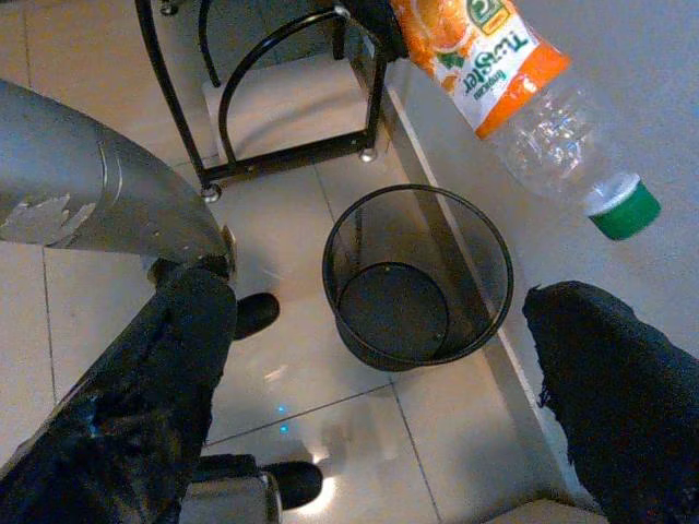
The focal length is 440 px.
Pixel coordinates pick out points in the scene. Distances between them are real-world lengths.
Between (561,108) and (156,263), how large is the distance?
43.5 centimetres

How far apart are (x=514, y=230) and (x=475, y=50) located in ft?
1.452

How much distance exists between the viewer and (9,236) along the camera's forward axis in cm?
27.9

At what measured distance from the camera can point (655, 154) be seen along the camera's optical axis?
0.370 meters

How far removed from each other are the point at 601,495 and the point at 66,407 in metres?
0.085

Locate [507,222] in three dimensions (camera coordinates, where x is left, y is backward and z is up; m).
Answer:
(-0.223, -0.628, 0.049)

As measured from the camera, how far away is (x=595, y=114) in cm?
20.7

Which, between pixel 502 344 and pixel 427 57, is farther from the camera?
pixel 502 344

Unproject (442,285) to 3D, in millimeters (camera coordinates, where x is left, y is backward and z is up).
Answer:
(-168, -800, -52)

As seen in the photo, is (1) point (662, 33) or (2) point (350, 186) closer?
(1) point (662, 33)

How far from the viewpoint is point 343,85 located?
35.85 inches

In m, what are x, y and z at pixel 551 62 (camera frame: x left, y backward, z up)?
(-0.091, -0.200, 0.088)

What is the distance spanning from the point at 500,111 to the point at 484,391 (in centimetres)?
62.0

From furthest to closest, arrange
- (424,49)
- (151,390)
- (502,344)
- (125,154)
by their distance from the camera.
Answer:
(502,344)
(125,154)
(424,49)
(151,390)

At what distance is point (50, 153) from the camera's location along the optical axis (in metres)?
0.263

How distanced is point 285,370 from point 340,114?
514 mm

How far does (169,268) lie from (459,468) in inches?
21.17

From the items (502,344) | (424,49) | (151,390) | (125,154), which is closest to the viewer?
(151,390)

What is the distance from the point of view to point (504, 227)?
2.098 feet

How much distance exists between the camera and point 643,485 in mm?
67

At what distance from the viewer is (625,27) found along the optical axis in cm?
36.9

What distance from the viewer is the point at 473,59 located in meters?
0.211

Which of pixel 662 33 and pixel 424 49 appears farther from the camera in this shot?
pixel 662 33
